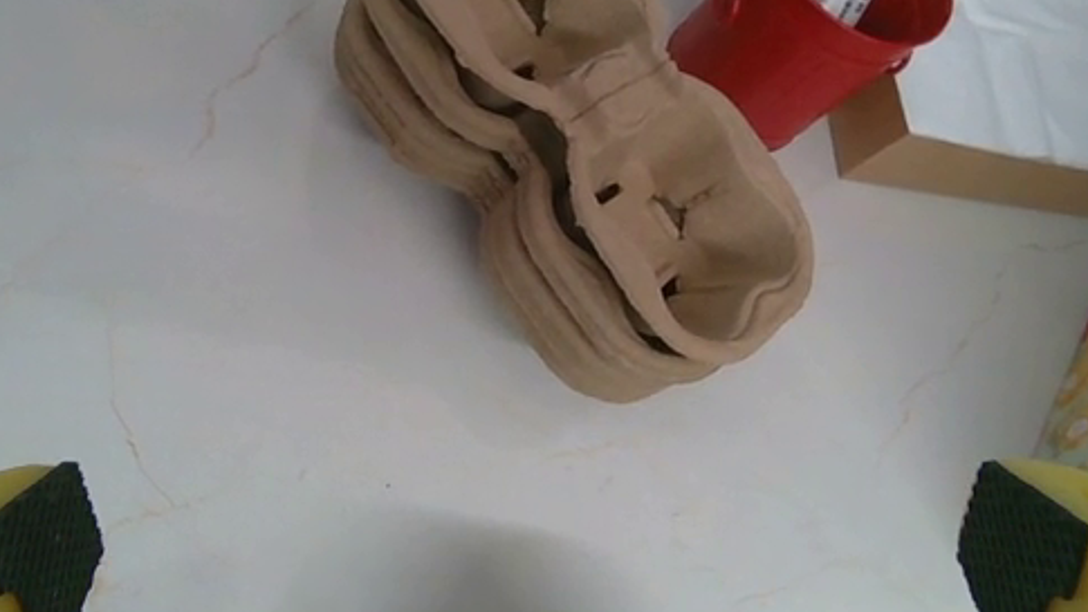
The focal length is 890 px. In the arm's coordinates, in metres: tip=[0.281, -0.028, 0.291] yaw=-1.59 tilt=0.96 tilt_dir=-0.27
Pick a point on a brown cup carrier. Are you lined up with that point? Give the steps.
Brown cup carrier: at (629, 240)
Going straight down, the gripper lands at: (277, 592)
Gap right in the picture ≈ 0.098 m
Gap up in the picture ≈ 0.109 m
Picture right, in the arm's axes = (cos(yaw), sin(yaw)) = (cos(-1.59), sin(-1.59)) = (-0.019, -1.000)
Picture up, in the arm's axes = (-sin(yaw), cos(yaw)) = (1.000, -0.019)
Move = gap right * picture right + gap up * picture up = 0.098 * (-0.019, -1.000) + 0.109 * (1.000, -0.019) = (0.107, -0.100) m
New position = tip + move = (0.281, -0.028) + (0.107, -0.100) = (0.388, -0.128) m
Distance to move = sqrt(0.107^2 + (-0.100)^2) = 0.146 m
Lined up (within 0.02 m)? 0.146 >= 0.02, so no
